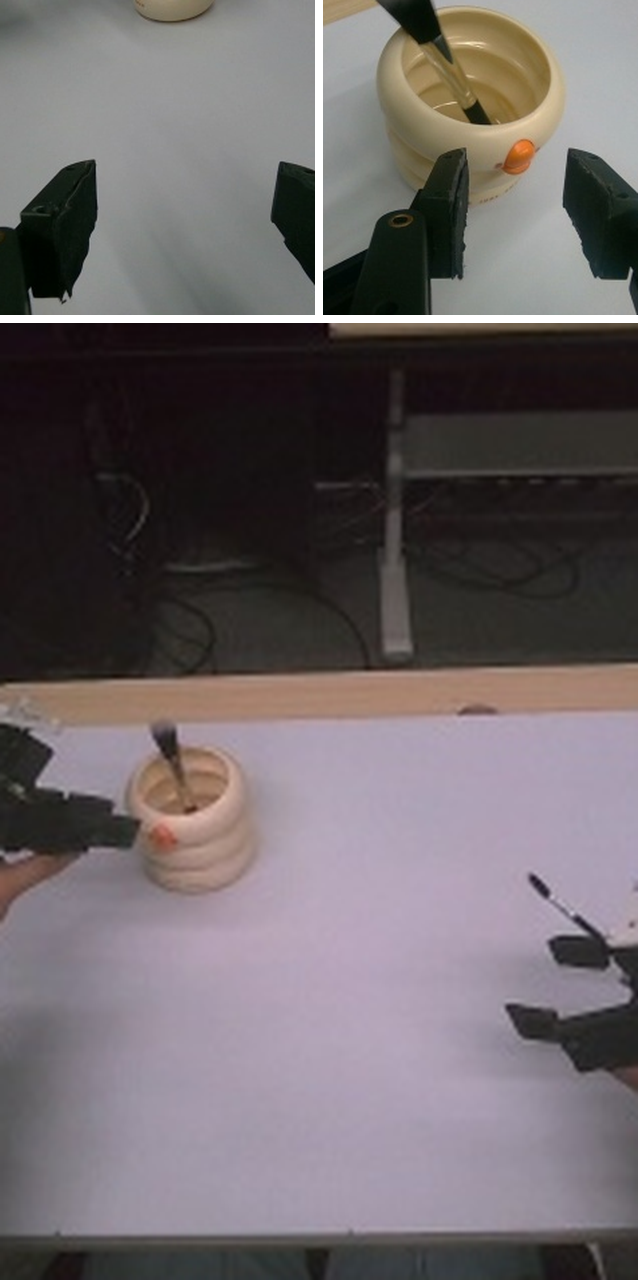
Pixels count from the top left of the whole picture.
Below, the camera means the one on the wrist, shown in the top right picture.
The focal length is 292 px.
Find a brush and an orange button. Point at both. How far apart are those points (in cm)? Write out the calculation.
Brush: at (439, 54), depth: about 15.6 cm
Orange button: at (519, 156), depth: about 13.9 cm
Offset in the image plane: about 6.9 cm
Depth offset = 15.6 - 13.9 = 1.7 cm
Straight-line distance = sqrt(offset in the image plane^2 + depth offset^2) = sqrt(6.9^2 + 1.7^2) = 7.1 cm
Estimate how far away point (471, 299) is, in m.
0.19
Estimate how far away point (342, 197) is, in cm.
20.2
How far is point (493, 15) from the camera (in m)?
0.17
